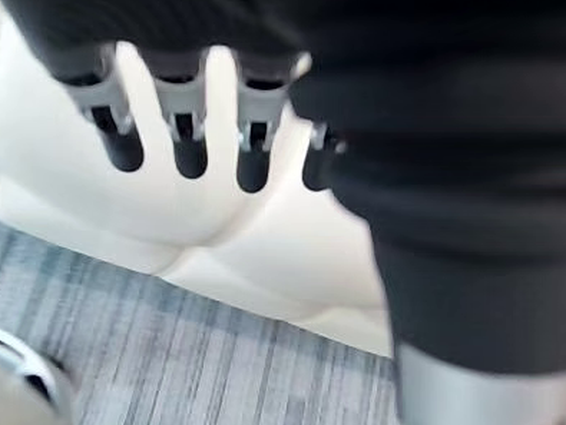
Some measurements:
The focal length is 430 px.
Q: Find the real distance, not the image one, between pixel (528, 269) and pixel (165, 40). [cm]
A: 6.4 centimetres.
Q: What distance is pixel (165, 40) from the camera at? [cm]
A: 6.9 centimetres.
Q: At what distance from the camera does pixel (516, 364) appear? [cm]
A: 7.5 centimetres.
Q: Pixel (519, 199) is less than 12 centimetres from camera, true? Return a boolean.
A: True
